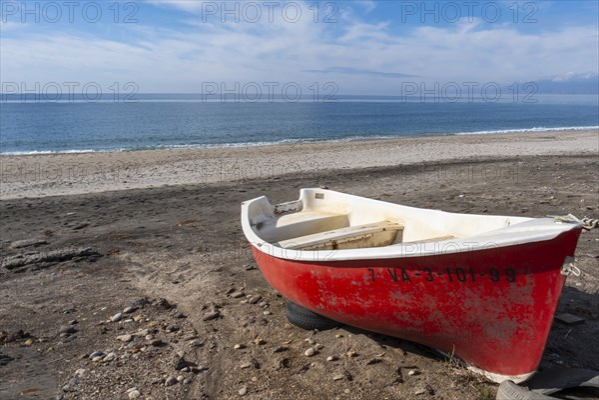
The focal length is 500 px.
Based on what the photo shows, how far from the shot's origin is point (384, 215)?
6664mm

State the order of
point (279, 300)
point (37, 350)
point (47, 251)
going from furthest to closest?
point (47, 251) > point (279, 300) > point (37, 350)

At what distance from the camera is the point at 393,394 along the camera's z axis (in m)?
4.07

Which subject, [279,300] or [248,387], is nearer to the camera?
[248,387]

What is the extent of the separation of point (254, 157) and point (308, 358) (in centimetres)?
1831

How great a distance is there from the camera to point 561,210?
9.86m

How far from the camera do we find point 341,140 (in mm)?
35219

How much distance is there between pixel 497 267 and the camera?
3711 millimetres

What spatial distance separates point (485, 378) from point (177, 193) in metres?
10.6

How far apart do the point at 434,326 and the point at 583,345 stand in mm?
1770

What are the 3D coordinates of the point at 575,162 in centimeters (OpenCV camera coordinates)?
(961, -130, 1736)

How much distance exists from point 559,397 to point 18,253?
8156mm

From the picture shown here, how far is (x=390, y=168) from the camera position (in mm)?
17188

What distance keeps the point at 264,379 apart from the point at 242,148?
77.2 feet

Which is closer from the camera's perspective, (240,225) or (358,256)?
(358,256)

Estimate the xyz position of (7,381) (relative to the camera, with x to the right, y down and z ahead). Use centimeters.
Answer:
(-254, 158, 434)

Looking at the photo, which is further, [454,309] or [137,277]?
[137,277]

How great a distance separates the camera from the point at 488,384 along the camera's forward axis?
416cm

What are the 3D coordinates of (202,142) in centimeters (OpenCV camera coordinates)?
(-702, -414, 3597)

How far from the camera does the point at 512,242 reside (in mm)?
3562

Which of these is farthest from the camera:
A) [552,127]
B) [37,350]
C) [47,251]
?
[552,127]

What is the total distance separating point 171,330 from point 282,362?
1461mm

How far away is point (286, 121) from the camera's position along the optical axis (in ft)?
200
